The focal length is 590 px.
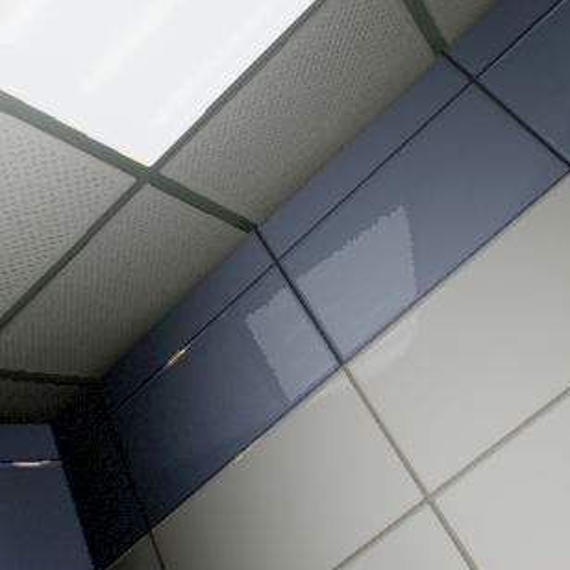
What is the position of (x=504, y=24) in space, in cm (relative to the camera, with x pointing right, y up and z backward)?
(80, 95, -202)

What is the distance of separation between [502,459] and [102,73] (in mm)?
1562

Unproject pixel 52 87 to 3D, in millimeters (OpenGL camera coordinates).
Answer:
(-593, 514, -1531)

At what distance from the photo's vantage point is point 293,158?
85.9 inches

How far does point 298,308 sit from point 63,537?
50.7 inches

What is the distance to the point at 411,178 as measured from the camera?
2090mm

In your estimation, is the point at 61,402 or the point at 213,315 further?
the point at 61,402

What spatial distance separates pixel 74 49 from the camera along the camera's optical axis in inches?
58.1

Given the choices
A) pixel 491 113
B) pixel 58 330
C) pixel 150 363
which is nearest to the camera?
pixel 491 113

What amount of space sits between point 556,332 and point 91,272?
5.10 ft

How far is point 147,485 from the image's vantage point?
243 centimetres

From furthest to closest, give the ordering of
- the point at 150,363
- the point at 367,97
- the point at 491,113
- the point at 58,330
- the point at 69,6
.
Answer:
the point at 150,363 → the point at 58,330 → the point at 367,97 → the point at 491,113 → the point at 69,6

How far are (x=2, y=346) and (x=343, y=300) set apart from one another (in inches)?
48.6

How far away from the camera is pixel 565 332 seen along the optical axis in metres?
1.72

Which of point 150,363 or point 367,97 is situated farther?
point 150,363

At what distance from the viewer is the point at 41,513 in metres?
2.46

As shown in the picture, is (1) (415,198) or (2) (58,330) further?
(2) (58,330)

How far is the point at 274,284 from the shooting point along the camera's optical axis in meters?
2.31

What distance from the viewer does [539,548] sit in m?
1.65

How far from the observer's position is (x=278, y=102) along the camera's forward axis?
193 cm

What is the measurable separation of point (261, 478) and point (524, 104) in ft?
5.20

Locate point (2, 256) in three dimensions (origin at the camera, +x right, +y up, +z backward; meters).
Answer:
(-0.86, 0.10, -1.90)

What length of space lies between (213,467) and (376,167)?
4.16 feet
